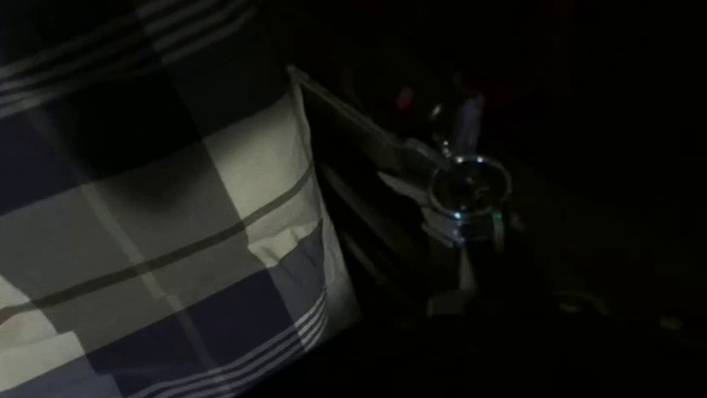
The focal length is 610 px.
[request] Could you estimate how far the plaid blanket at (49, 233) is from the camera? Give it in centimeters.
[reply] ~40.7 centimeters
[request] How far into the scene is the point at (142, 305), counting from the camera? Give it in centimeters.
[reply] ~46.9 centimeters
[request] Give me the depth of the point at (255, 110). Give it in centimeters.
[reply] ~42.4 centimeters
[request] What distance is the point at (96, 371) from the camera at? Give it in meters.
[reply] ~0.491 meters
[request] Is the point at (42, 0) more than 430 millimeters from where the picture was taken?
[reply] nope
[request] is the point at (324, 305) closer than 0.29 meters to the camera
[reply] nope
